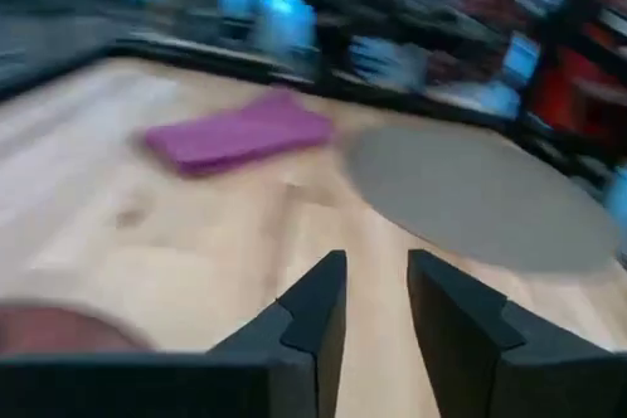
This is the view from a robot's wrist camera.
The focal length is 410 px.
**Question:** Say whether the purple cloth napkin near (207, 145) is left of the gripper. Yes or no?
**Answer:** Yes.

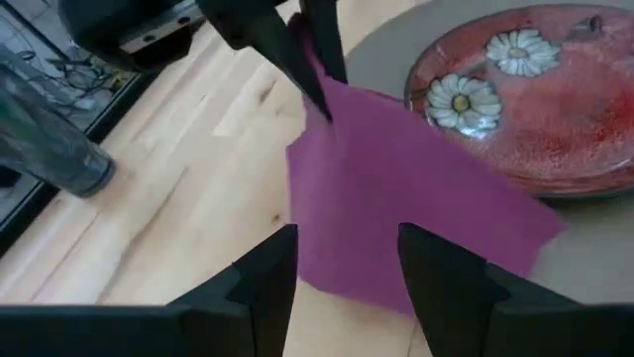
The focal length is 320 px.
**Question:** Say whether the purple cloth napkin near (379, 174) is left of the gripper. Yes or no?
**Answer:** No.

